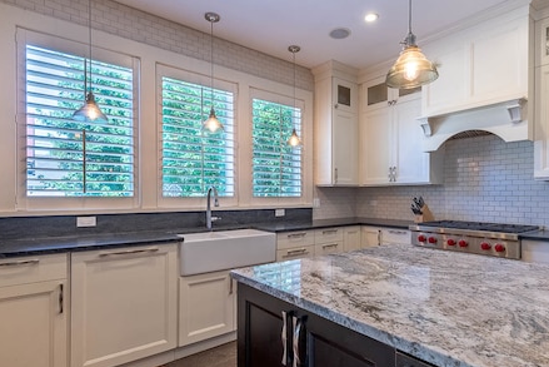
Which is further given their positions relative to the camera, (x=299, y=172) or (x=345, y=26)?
(x=299, y=172)

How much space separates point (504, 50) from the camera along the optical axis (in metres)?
2.77

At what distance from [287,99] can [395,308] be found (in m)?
3.40

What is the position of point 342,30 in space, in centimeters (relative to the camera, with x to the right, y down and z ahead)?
(68, -146, 332)

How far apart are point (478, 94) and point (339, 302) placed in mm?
2765

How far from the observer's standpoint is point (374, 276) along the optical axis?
4.17ft

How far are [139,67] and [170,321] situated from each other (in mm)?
2128

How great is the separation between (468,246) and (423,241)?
0.43 metres

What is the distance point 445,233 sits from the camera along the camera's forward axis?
2.91m

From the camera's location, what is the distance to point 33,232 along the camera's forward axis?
2.58 metres

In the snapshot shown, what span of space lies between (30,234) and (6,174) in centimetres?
44

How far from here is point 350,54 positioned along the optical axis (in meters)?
3.86

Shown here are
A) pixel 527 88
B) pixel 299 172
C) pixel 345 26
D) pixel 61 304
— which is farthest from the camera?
pixel 299 172

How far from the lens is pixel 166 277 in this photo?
2.58 m

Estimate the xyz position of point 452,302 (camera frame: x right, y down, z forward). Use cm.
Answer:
(53, 36, 94)

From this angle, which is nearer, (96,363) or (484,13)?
(96,363)

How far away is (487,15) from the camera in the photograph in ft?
9.38

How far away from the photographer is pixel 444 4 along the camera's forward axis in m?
2.80

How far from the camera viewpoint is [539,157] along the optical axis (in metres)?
2.64

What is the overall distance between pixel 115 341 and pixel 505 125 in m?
3.51

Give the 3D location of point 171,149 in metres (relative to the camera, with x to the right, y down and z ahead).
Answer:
(-0.91, -0.29, 3.21)

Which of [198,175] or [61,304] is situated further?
[198,175]

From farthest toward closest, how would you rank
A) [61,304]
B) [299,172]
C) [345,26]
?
[299,172] > [345,26] > [61,304]
